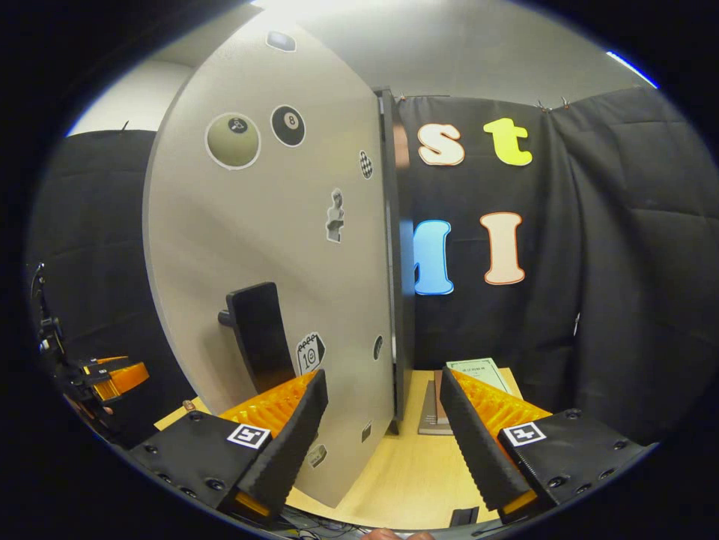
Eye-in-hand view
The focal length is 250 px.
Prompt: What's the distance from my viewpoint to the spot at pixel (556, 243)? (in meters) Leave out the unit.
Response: 0.704

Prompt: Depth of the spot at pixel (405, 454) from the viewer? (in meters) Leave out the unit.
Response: 0.428

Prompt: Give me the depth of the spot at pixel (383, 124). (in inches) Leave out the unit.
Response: 14.9

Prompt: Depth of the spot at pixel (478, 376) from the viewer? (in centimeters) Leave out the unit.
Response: 61.3

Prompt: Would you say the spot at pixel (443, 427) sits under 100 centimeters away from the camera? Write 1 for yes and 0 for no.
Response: 1

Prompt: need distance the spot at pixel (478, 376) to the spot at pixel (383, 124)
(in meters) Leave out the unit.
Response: 0.799

